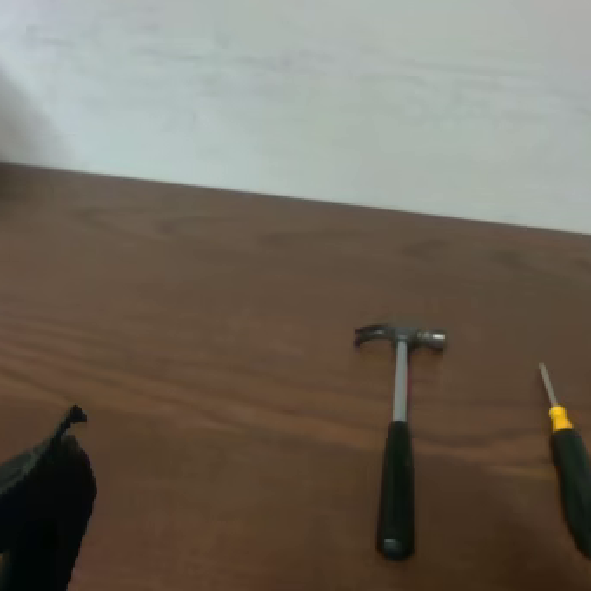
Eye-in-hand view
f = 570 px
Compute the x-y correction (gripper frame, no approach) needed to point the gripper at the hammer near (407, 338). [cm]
Move the gripper 3.6cm right and 14.0cm down.

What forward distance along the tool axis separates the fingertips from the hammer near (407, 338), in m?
It's 0.282m.

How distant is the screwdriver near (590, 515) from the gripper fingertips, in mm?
Around 236mm to the screwdriver near (590, 515).

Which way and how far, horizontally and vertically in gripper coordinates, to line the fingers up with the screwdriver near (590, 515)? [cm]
The gripper should go 11.7cm right and 15.5cm down.

